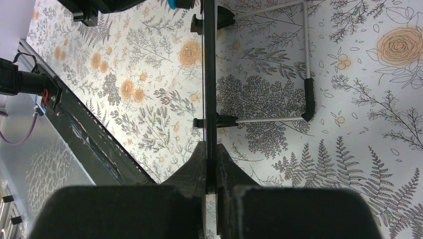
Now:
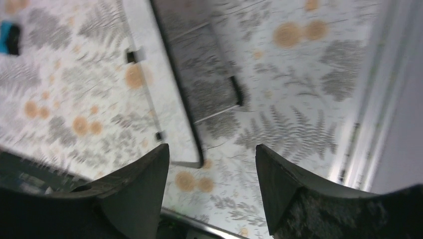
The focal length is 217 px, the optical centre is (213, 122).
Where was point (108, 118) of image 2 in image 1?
[151, 90]
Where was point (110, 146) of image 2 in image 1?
[145, 118]
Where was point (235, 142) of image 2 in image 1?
[273, 165]
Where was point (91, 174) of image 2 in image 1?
[122, 139]
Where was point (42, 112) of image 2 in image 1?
[102, 66]
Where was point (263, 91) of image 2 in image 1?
[333, 114]
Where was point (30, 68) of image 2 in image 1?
[105, 22]
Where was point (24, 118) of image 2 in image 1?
[89, 67]
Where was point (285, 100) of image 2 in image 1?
[362, 136]
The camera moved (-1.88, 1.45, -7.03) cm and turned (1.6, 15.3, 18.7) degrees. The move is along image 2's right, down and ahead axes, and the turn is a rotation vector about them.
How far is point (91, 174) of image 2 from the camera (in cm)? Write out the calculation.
Same point in image 1: (122, 139)
Lens distortion: small
With the camera's turn undone = (122, 139) rotated by (-1.6, -15.3, -18.7) degrees = (58, 192)
Disparity in x = 58 - 91 = -33 px
Pixels from centre = 58 - 213 = -155 px
Depth = (focal length * move right - pixels from centre * move ahead) / disparity = (217 * (-1.88) - (-155) * (-7.03)) / (-33) = (-407.96 - 1089.65) / (-33) = -1497.61 / (-33) = 45.4 cm
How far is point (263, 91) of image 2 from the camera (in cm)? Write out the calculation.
Same point in image 1: (333, 114)
Lens distortion: small
With the camera's turn undone = (333, 114) rotated by (-1.6, -15.3, -18.7) degrees = (260, 95)
Disparity in y = 95 - 91 = 4 px, too small to triangulate
Estimated depth ~ 34.9 cm
